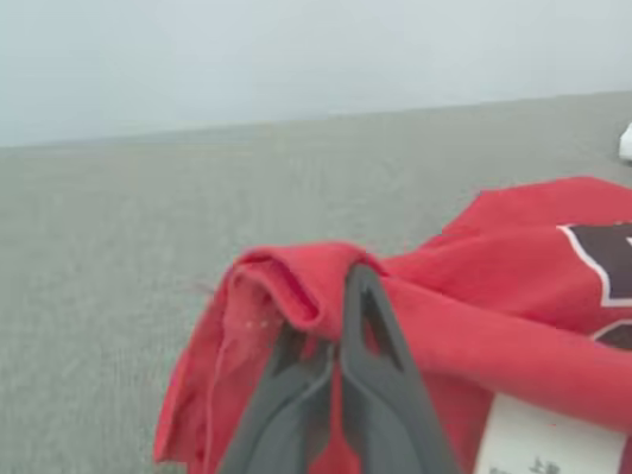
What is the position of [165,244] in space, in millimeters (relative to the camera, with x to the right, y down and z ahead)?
(-67, 3, 261)

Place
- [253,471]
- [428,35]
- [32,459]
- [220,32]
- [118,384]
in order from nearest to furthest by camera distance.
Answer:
1. [253,471]
2. [32,459]
3. [118,384]
4. [220,32]
5. [428,35]

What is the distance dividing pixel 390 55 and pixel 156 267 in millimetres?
382

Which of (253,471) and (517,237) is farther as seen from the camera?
(517,237)

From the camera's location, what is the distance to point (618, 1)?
57.6 centimetres

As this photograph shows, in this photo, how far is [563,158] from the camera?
1.101ft

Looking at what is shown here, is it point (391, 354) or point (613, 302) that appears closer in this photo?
point (391, 354)

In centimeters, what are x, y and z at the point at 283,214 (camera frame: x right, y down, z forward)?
(-1.5, -1.1, 28.1)

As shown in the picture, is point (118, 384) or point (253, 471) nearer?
point (253, 471)

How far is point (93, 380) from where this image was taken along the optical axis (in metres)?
0.20

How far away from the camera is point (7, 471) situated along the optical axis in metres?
0.17

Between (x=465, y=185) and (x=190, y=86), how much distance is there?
308 mm

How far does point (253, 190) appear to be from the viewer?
300 millimetres

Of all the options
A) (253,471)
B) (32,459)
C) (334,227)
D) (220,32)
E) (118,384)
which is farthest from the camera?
(220,32)

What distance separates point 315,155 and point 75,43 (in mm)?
268

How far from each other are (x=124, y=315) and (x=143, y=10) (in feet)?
1.12

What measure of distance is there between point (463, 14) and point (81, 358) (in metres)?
0.48

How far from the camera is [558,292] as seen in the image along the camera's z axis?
182 millimetres

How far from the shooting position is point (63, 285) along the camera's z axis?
0.782 ft

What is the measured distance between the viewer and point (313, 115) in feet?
1.85

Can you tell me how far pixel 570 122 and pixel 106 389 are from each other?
1.110 ft

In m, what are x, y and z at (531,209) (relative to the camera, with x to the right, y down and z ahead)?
(0.101, -0.013, 0.262)

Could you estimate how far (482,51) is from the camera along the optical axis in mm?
570
